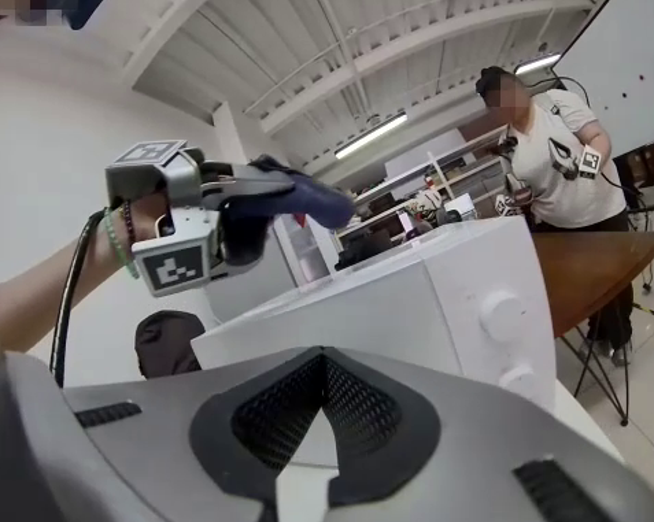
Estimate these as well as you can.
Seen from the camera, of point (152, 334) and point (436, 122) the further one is point (436, 122).
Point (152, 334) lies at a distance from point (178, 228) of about 67.6 centimetres.
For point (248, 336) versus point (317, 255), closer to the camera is point (248, 336).
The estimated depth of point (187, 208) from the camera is 14.7 centimetres.
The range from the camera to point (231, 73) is 131.9 centimetres.
